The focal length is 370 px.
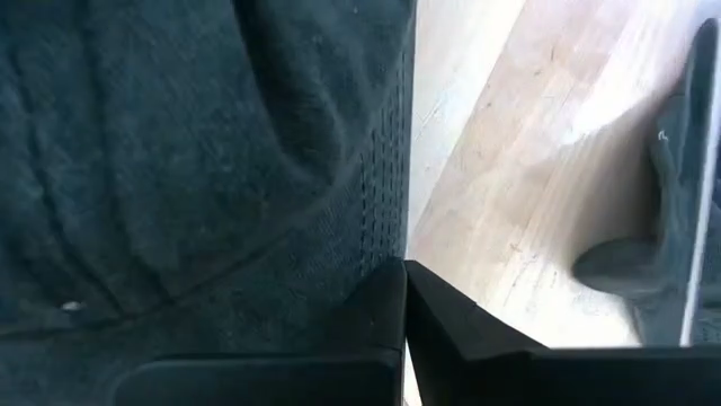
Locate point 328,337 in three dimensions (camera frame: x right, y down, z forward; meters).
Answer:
(-0.006, 0.022, 0.062)

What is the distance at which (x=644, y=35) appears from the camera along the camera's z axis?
0.474 feet

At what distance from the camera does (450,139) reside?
0.128m

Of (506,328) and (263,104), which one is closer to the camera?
(506,328)

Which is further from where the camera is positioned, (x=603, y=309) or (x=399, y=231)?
(x=603, y=309)

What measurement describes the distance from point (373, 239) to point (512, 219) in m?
0.059

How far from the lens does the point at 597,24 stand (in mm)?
137

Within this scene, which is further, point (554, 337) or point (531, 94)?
point (554, 337)

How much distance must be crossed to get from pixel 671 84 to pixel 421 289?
155mm

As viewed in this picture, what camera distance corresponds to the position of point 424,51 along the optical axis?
0.118 meters

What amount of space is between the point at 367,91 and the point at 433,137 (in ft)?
0.093

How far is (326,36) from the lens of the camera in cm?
10.5

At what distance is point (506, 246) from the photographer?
0.146 metres

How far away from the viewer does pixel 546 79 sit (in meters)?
0.135

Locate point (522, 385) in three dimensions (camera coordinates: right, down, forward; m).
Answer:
(0.017, 0.019, 0.038)

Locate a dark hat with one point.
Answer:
(204, 159)

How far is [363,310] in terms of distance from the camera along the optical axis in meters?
0.072

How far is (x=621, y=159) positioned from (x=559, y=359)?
156 mm
